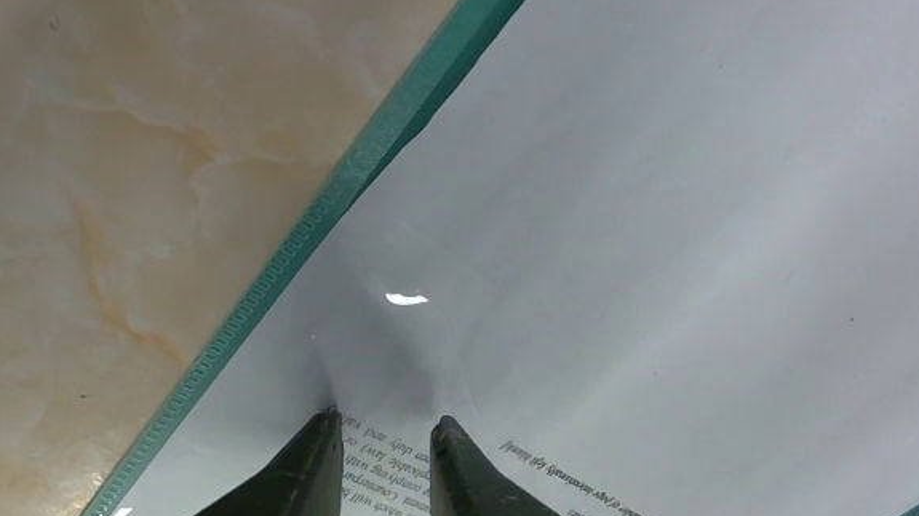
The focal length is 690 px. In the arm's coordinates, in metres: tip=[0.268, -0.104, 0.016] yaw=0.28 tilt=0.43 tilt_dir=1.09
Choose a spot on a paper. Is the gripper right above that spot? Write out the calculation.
Paper: pixel (684, 267)
Where the gripper would land: (371, 416)
Offset right in the picture ≈ 0.074 m
Offset up in the picture ≈ 0.028 m
Picture right, in the arm's axes = (cos(yaw), sin(yaw)) = (cos(0.28), sin(0.28)) = (0.961, 0.276)
Picture up, in the arm's axes = (-sin(yaw), cos(yaw)) = (-0.276, 0.961)
Move = offset right * picture right + offset up * picture up = 0.074 * (0.961, 0.276) + 0.028 * (-0.276, 0.961) = (0.063, 0.047) m
New position = tip + move = (0.268, -0.104) + (0.063, 0.047) = (0.331, -0.057) m
Length of the move = sqrt(0.063^2 + 0.047^2) = 0.079 m
Lined up (within 0.02 m)? 0.079 >= 0.02, so no
